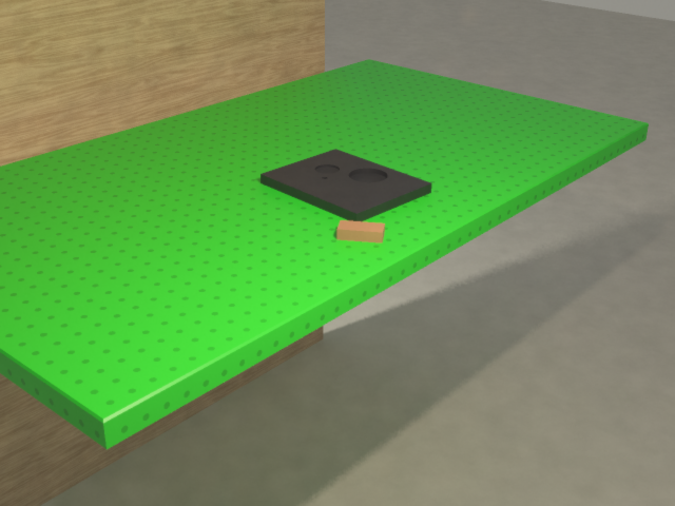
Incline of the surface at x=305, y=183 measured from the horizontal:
0°
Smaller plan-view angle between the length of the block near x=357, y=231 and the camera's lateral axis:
9°
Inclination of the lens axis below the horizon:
27°
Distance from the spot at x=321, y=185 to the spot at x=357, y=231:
13.8cm
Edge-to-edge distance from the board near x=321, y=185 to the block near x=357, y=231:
2.1cm
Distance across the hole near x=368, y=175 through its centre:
5.0cm
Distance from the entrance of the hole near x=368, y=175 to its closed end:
0.6cm
